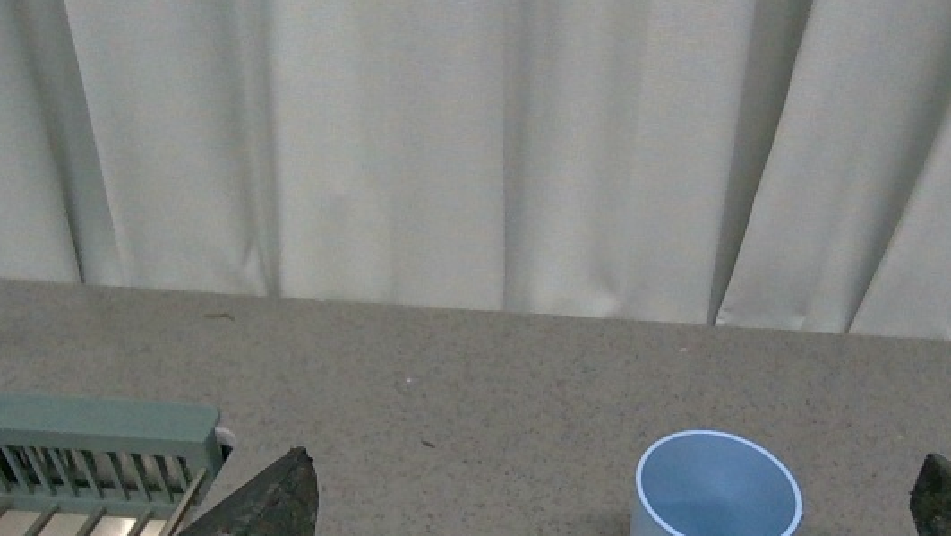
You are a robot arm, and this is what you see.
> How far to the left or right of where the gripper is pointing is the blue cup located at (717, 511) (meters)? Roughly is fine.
To line the gripper up with the blue cup located at (717, 511), it needs to move 0.09 m to the right.
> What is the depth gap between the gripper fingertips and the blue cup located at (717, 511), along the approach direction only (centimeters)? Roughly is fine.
The approach-axis offset between the TCP and the blue cup located at (717, 511) is 21 cm.
